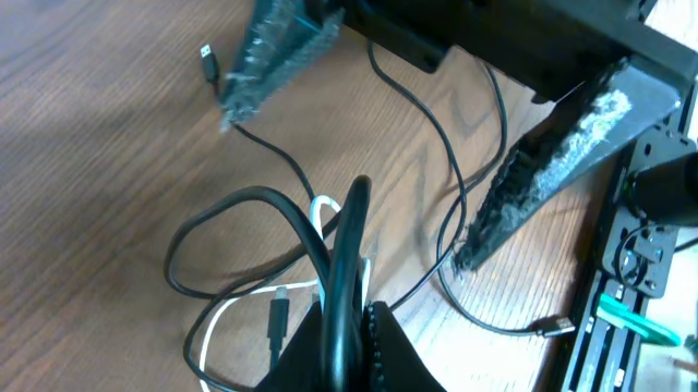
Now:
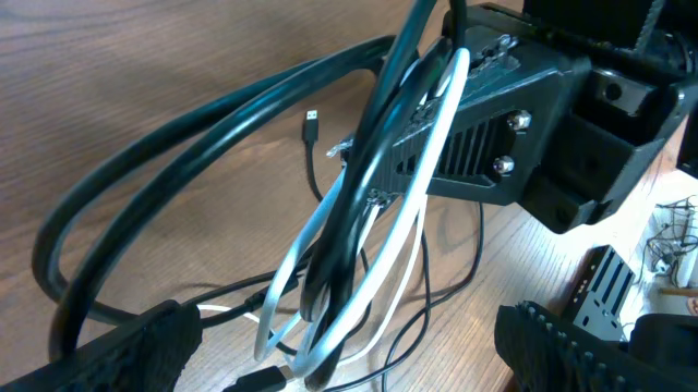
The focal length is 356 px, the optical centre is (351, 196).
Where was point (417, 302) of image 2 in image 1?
[452, 193]
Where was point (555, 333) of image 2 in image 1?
on the gripper
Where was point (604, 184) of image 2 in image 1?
moved
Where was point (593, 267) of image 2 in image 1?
hidden
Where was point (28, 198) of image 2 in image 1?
[62, 223]
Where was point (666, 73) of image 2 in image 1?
moved
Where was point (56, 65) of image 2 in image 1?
[30, 100]
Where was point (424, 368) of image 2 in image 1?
hidden
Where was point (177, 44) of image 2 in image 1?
[126, 34]
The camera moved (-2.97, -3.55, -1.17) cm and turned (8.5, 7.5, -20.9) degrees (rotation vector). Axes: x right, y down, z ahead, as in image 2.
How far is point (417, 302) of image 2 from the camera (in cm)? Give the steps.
In image 1: (452, 193)
Lens distortion: small
Corrected for the turn = (452, 193) rotated by (-8.5, -7.5, 20.9) degrees = (390, 272)
Shift in y = 272 − 302 = -30 px
Pixels from centre = 272 − 196 = 76 px
Depth = (focal length × move down − pixels from centre × move ahead) / shift = (356 × (-3.55) − 76 × (-1.17)) / (-30) = (-1263.8 − (-88.92)) / (-30) = -1174.88 / (-30) = 39.2 cm
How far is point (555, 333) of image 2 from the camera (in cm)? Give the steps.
In image 1: it moves with the camera, so can't triangulate
Depth ≈ 8.1 cm
